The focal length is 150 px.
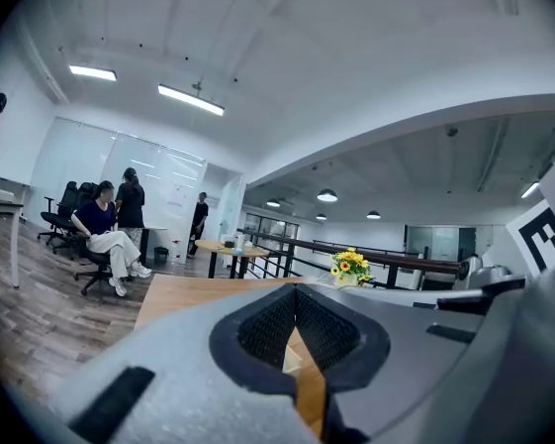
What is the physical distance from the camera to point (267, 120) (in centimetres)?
304.3

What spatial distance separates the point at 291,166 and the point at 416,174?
15.281 feet

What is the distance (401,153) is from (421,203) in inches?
119.46

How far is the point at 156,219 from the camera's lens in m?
2.698

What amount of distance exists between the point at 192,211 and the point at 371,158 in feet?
16.341

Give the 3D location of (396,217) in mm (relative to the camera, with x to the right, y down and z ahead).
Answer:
(5015, -121, 5251)

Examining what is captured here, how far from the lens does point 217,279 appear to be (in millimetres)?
761

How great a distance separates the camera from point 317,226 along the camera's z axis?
7832 mm

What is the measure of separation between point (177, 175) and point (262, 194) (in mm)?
3844

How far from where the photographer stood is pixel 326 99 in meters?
1.762

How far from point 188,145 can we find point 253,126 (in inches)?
64.25

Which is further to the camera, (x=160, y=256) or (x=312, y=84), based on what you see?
(x=160, y=256)

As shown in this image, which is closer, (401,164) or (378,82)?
(378,82)

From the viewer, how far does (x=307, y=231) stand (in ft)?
25.395

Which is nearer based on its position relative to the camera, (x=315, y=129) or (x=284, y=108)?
(x=315, y=129)

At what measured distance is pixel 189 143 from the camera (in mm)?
2956

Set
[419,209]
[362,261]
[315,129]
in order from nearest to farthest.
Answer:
1. [362,261]
2. [315,129]
3. [419,209]

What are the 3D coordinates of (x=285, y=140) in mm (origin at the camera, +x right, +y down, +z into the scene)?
(127, -1523, 2563)

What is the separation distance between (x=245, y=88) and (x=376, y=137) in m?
2.812

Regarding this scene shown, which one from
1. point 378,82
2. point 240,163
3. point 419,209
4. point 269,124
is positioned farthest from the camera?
point 419,209

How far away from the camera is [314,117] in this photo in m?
1.960

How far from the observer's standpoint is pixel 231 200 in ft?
12.888

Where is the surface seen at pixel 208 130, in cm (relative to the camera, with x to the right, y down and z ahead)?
(-172.2, -217.4, 313.0)
